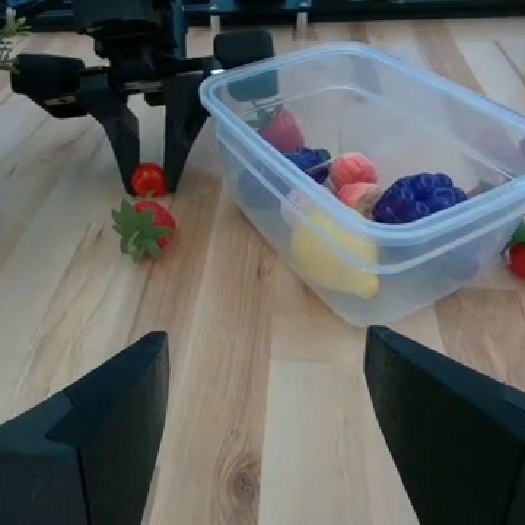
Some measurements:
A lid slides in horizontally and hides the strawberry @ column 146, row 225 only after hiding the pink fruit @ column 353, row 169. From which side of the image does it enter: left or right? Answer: right
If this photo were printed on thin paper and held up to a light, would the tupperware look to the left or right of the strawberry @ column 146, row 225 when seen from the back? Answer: left
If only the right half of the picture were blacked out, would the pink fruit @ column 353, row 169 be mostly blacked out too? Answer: yes
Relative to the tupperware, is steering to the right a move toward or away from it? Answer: toward
